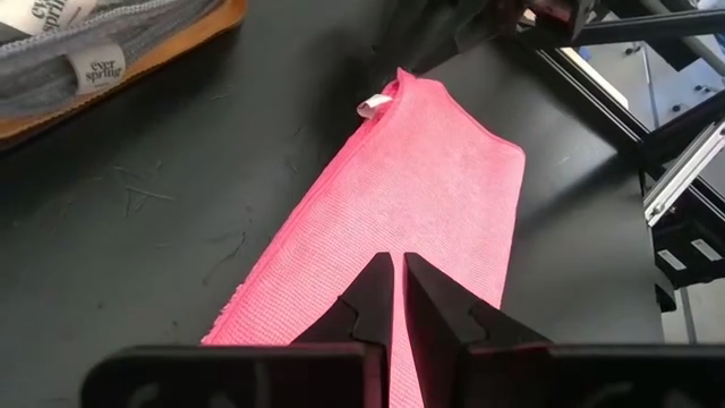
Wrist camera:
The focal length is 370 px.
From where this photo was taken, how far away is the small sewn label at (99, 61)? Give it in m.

0.167 m

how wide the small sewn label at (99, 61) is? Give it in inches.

0.9 in

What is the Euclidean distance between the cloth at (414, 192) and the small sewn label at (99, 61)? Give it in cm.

18.6 cm

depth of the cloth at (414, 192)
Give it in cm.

25.1 cm

